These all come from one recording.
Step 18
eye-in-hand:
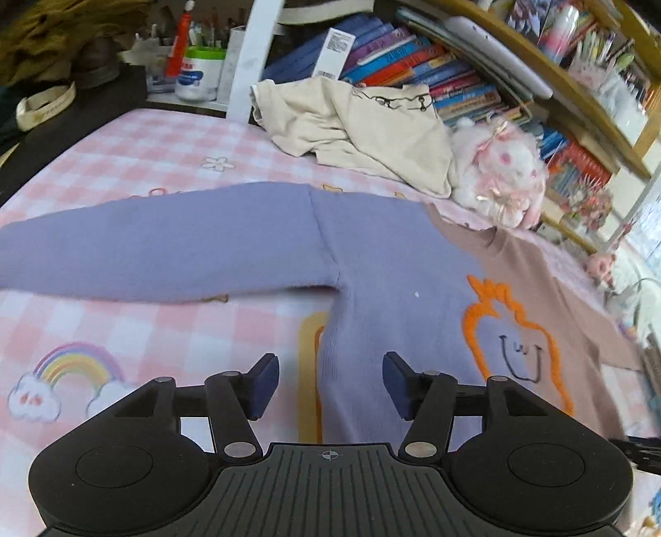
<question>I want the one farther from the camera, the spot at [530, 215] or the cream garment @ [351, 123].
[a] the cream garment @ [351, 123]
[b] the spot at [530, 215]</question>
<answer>b</answer>
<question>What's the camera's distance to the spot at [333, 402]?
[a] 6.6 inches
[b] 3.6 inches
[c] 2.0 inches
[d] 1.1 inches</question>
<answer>a</answer>
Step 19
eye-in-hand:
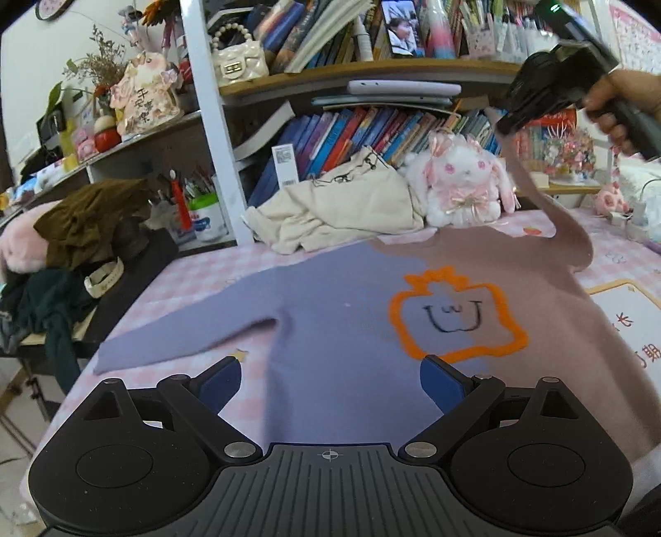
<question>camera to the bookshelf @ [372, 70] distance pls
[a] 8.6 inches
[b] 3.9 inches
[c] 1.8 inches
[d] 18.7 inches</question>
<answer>d</answer>
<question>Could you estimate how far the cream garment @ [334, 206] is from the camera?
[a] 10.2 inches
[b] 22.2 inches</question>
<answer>b</answer>
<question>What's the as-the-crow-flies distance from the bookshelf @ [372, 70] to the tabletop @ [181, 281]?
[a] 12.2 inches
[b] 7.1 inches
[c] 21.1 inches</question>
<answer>c</answer>
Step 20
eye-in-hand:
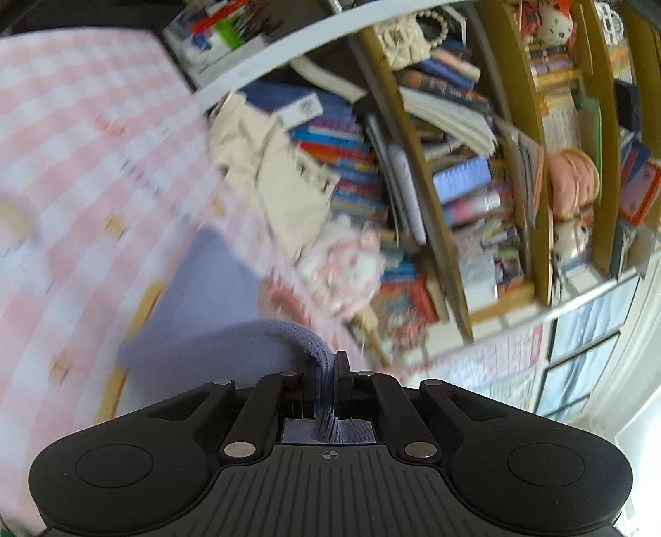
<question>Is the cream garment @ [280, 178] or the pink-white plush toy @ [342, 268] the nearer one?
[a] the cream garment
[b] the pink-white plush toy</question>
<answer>a</answer>
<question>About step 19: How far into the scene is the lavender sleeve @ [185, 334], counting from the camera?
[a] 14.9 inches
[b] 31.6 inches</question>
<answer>a</answer>
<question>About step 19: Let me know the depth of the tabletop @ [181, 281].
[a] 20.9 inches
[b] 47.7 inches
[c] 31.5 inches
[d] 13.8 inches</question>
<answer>a</answer>
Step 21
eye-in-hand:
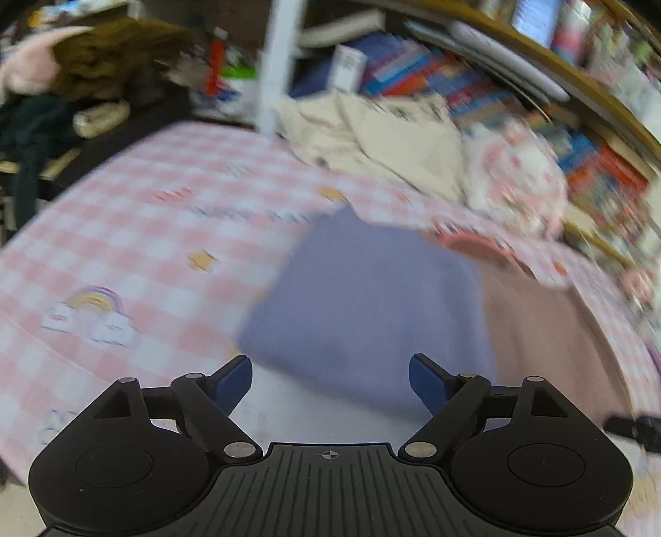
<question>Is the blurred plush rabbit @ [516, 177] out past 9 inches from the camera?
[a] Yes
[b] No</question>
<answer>a</answer>
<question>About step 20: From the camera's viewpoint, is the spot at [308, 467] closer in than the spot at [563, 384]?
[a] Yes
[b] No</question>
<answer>a</answer>
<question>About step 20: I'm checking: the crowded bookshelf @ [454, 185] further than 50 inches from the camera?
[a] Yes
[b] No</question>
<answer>b</answer>
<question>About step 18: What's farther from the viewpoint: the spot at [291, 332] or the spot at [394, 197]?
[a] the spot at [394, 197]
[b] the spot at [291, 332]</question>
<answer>a</answer>
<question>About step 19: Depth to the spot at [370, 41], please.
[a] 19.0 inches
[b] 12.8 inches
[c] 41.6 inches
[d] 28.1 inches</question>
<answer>a</answer>
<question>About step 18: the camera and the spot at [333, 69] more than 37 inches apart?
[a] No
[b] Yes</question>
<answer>a</answer>
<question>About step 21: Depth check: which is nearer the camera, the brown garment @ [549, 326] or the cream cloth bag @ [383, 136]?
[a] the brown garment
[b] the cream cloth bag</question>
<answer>a</answer>
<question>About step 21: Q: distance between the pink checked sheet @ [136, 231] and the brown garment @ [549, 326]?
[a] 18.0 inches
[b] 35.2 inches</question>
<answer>a</answer>
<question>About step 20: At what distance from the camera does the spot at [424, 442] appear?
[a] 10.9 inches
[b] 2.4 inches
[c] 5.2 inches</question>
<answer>b</answer>
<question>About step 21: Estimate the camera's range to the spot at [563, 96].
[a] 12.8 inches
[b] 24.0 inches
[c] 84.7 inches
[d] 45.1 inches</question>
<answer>a</answer>
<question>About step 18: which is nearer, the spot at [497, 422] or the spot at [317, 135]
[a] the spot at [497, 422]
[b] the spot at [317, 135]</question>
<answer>a</answer>
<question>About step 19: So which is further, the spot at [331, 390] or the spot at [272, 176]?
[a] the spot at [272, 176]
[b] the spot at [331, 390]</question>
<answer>a</answer>
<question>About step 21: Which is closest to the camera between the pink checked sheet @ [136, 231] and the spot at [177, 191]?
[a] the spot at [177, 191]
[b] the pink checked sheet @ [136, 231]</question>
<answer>b</answer>
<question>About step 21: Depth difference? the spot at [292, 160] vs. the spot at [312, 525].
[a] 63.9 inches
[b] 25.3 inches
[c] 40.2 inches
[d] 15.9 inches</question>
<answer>d</answer>
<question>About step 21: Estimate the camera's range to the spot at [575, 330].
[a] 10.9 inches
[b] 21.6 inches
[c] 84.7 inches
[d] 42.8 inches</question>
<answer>a</answer>
